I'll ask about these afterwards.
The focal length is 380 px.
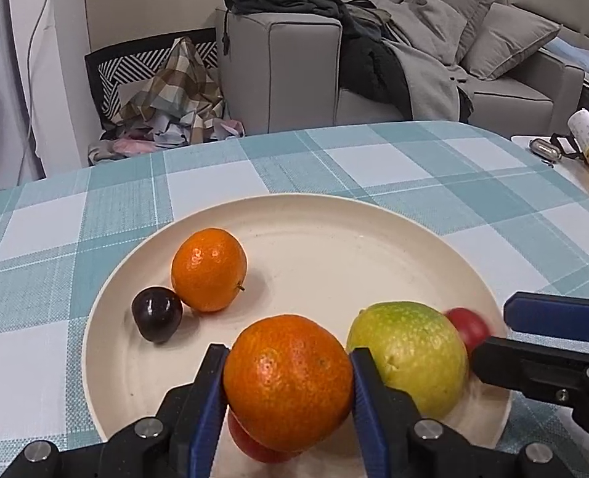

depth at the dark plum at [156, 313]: 0.164 m.
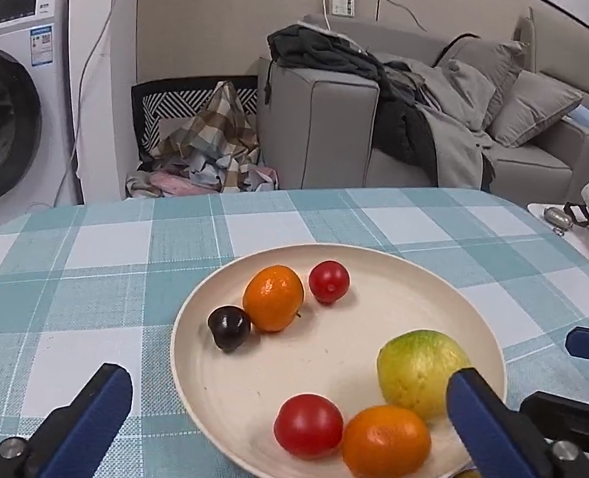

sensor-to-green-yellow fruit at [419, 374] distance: 0.161 m.
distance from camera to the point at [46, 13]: 0.721 m.
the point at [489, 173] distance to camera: 1.114 m.
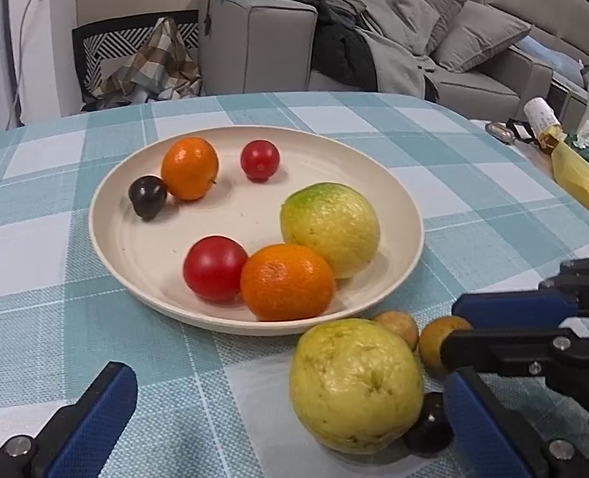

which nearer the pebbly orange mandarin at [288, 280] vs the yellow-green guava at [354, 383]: The yellow-green guava.
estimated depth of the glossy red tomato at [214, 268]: 0.167 m.
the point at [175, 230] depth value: 0.222 m.
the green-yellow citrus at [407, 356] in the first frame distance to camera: 0.121 m.
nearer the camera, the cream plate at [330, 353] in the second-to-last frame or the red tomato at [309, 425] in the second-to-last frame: The red tomato.
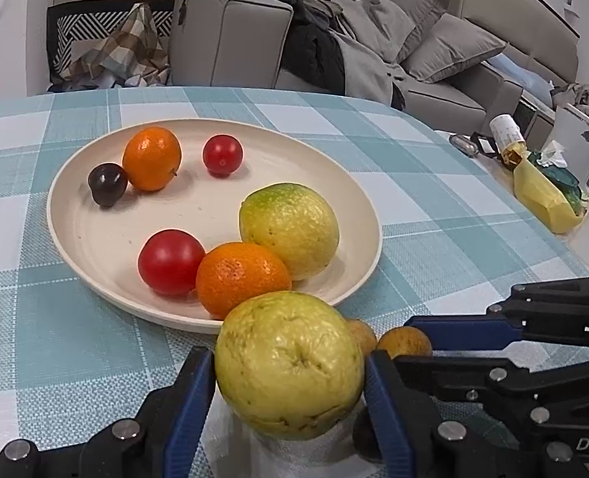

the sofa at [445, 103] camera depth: 1.266 m.
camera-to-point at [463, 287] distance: 0.248 m.
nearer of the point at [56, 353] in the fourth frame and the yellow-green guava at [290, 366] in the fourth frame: The yellow-green guava at [290, 366] in the fourth frame.
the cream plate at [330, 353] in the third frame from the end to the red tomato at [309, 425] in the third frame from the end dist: 0.078 m.
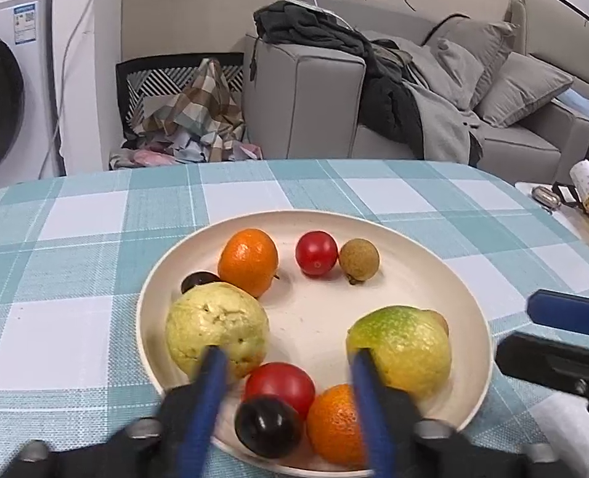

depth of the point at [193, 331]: 0.149 m.
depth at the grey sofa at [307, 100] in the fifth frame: 0.891 m.
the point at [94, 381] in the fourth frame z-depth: 0.135 m.
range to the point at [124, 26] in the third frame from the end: 1.241 m.
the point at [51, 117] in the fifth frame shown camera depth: 0.904 m.
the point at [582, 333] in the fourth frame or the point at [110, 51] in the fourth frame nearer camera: The point at [582, 333] in the fourth frame.
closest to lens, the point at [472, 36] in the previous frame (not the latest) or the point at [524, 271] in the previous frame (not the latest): The point at [524, 271] in the previous frame (not the latest).
